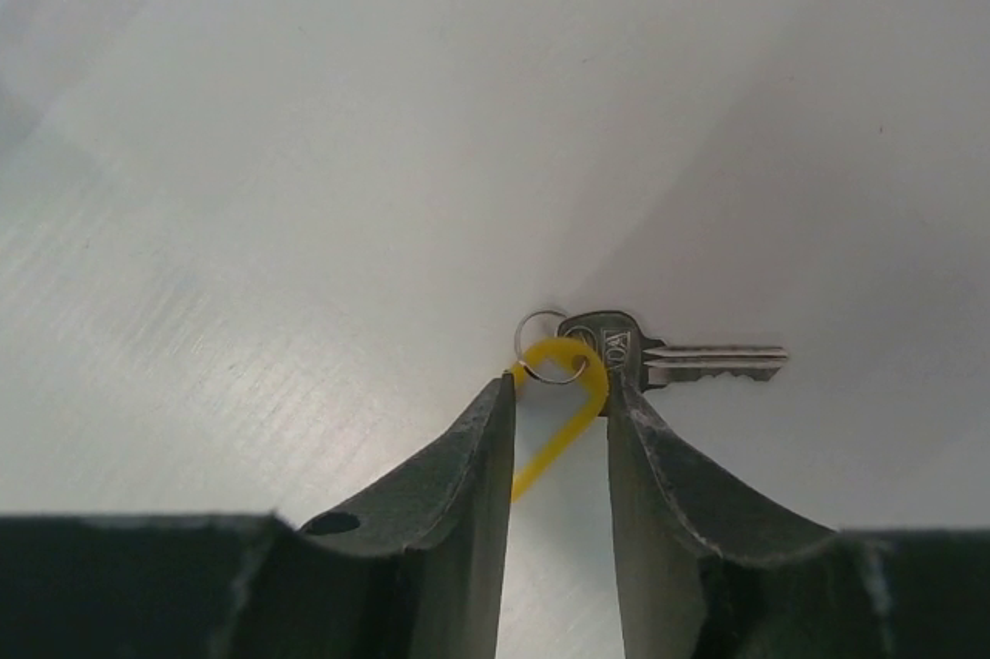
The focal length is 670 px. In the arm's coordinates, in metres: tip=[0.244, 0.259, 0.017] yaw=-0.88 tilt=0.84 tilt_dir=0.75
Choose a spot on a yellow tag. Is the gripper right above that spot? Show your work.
Yellow tag: at (567, 352)
Where the gripper would land: (561, 388)
Error right in the picture: about 0.001 m
Error up in the picture: about 0.008 m
Picture right, in the arm's axes = (cos(yaw), sin(yaw)) = (cos(-0.88), sin(-0.88)) = (0.637, -0.771)
Picture up, in the arm's axes = (-sin(yaw), cos(yaw)) = (0.771, 0.637)
Move = error right * picture right + error up * picture up = 0.001 * (0.637, -0.771) + 0.008 * (0.771, 0.637) = (0.007, 0.004) m
New position = tip + move = (0.244, 0.259) + (0.007, 0.004) = (0.251, 0.263) m
Length of the move = sqrt(0.007^2 + 0.004^2) = 0.008 m
Lined up (within 0.02 m)? 0.008 < 0.02, so yes
